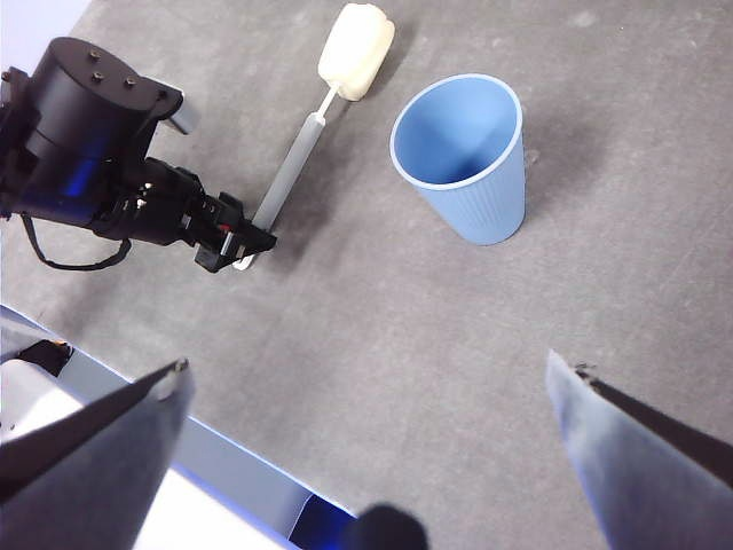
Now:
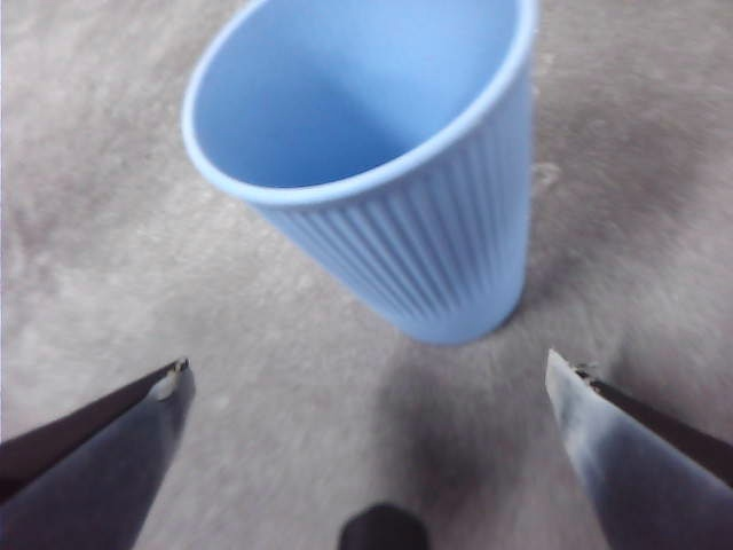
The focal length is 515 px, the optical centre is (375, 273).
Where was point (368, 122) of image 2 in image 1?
[448, 143]
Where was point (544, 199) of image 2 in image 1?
[532, 169]
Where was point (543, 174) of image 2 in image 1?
[531, 156]
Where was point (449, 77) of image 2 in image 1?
[486, 124]
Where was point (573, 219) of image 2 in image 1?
[546, 178]
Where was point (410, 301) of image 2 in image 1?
[478, 220]
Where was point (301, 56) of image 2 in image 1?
[424, 123]
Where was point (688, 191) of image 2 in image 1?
[600, 159]
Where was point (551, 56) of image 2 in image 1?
[531, 88]
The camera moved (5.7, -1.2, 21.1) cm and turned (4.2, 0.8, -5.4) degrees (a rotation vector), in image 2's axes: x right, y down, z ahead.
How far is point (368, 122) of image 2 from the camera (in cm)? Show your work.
Match in image 1: (448, 143)
Lens distortion: small
Corrected for the turn = (448, 143) rotated by (-4.2, -0.8, 5.4) degrees = (450, 190)
Disparity in x = 450 - 368 = 82 px
Pixels from centre = 450 - 375 = 75 px
Depth = (focal length * move right - pixels from centre * move ahead) / disparity = (515 * 5.7 - 75 * 21.1) / 82 = (2935.5 - 1582.5) / 82 = 1353 / 82 = 16.5 cm
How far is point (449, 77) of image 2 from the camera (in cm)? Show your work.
Match in image 1: (486, 124)
Lens distortion: small
Corrected for the turn = (486, 124) rotated by (-4.2, -0.8, 5.4) degrees = (488, 175)
Disparity in y = 175 - 77 = 98 px
Pixels from centre = 175 - 273 = -98 px
Depth = (focal length * move down - pixels from centre * move ahead) / disparity = (515 * (-1.2) - (-98) * 21.1) / 98 = (-618 - (-2067.8)) / 98 = 1449.8 / 98 = 14.8 cm
